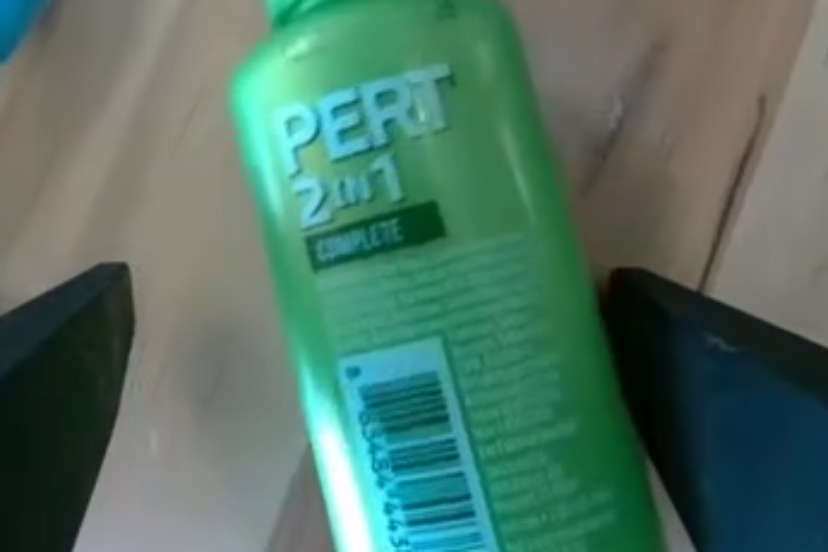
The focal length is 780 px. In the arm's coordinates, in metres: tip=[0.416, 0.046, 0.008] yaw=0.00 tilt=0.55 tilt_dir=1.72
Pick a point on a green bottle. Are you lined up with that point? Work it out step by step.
Green bottle: at (428, 296)
Spot straight below the gripper: (372, 316)
Error right in the picture ≈ 0.006 m
Error up in the picture ≈ 0.001 m
Picture right, in the arm's axes = (cos(yaw), sin(yaw)) = (cos(0.00), sin(0.00)) = (1.000, 0.000)
Picture up, in the arm's axes = (-sin(yaw), cos(yaw)) = (0.000, 1.000)
Move = error right * picture right + error up * picture up = 0.006 * (1.000, 0.000) + 0.001 * (0.000, 1.000) = (0.006, 0.001) m
New position = tip + move = (0.416, 0.046) + (0.006, 0.001) = (0.422, 0.047) m
Length of the move = sqrt(0.006^2 + 0.001^2) = 0.006 m
Lined up (within 0.02 m)? 0.006 < 0.02, so yes
